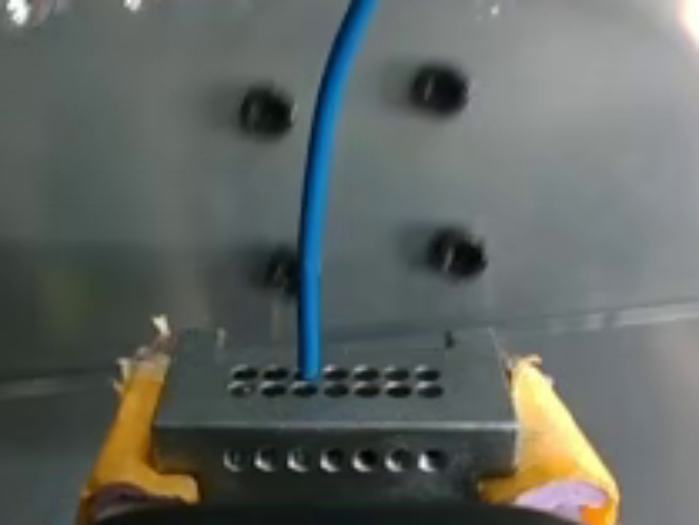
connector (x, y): 329,423
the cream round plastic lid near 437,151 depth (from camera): no cream round plastic lid in view
